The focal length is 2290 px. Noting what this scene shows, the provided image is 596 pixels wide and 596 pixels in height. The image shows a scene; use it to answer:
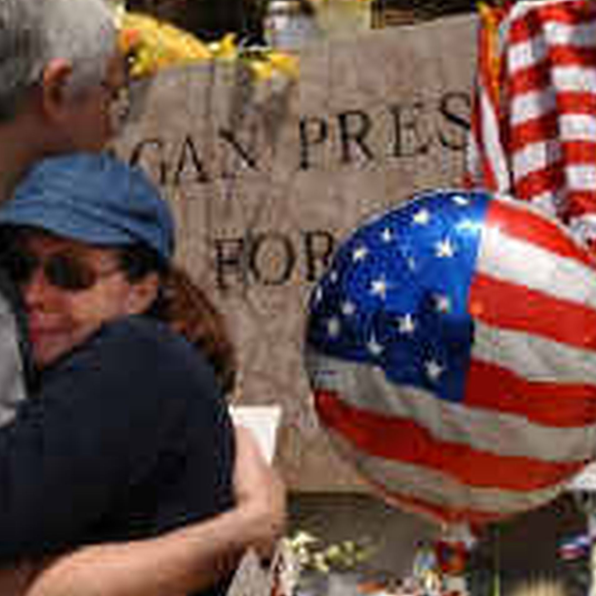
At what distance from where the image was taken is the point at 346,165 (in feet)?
28.2

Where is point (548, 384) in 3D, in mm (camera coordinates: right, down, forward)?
(425, 147, 3878)

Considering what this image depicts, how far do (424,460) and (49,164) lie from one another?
1.60 m

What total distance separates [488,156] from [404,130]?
73 cm

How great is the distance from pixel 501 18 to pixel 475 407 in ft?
14.3

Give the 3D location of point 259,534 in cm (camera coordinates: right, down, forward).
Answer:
(-4, 28, 267)

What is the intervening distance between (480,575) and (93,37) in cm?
595

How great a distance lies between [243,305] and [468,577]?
142 centimetres

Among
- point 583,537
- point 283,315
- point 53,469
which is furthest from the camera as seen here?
point 283,315

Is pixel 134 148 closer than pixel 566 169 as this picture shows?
No

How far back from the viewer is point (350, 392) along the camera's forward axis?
13.5ft

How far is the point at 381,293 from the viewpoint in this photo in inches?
159

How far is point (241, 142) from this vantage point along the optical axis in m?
8.95

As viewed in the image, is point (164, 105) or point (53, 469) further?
point (164, 105)

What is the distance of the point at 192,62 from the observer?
9.19m

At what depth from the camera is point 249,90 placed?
891 centimetres

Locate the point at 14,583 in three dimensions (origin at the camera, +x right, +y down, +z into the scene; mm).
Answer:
(-288, 290, 2330)

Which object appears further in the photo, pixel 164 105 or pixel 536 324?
pixel 164 105

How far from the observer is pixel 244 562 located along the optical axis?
2.60 m

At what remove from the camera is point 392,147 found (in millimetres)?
8476

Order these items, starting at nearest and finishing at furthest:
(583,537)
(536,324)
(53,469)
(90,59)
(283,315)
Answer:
(53,469), (90,59), (536,324), (583,537), (283,315)

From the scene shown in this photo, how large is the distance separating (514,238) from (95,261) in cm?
154

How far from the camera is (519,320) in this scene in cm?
386
